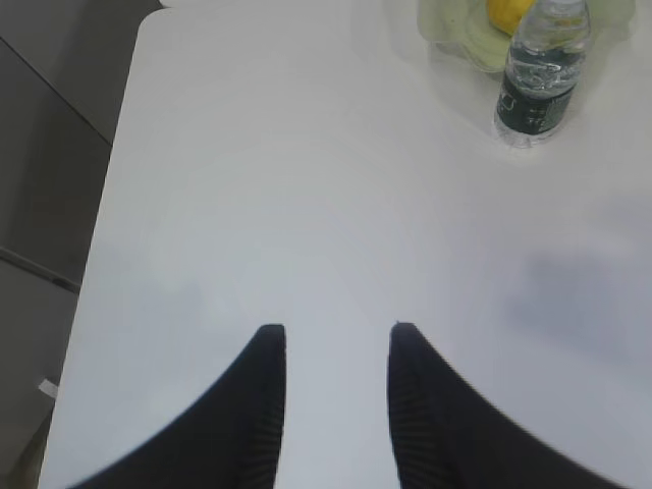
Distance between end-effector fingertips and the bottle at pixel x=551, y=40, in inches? 13.9 in
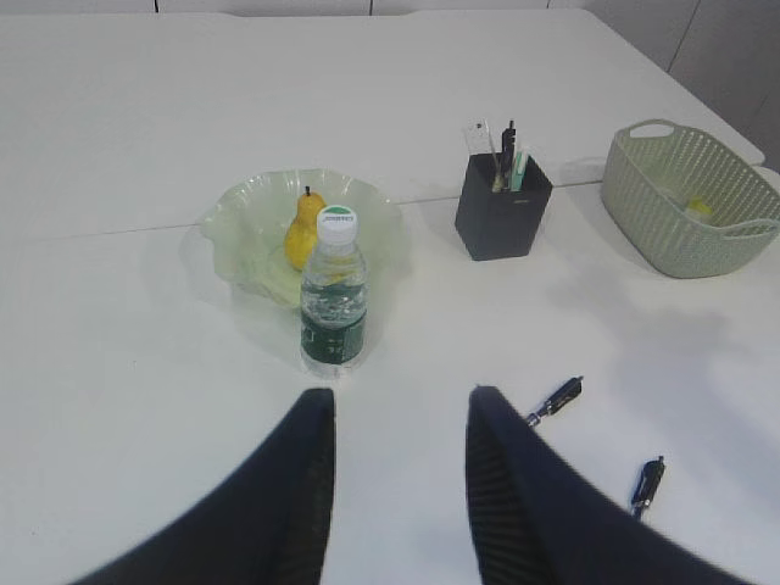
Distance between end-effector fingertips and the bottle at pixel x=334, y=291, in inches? 14.9 in
